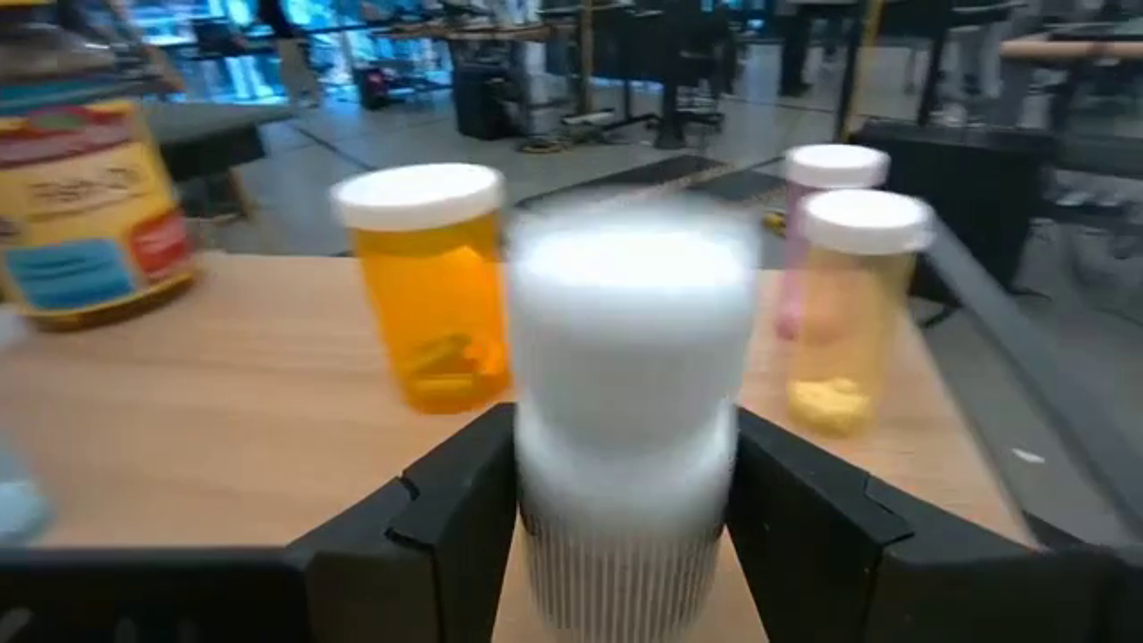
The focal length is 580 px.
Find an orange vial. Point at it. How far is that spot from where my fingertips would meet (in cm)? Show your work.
Where the fingertips would meet: pixel (623, 420), depth ~ 10.9 cm
Orange vial: pixel (418, 211), depth ~ 14.2 cm
Forward = object depth - fingertip depth = 14.2 - 10.9 = 3.3 cm
Right of the fingertips ~ -4.7 cm
Down from the fingertips ~ -4.6 cm
Distance = sqrt(forward**2 + right**2 + down**2) = sqrt(3.3**2 + (-4.7)**2 + (-4.6)**2) = 7.4 cm
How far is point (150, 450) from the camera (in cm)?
17.2
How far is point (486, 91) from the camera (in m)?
4.603
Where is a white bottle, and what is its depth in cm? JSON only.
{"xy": [609, 490], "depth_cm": 7.8}
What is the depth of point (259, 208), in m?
3.509
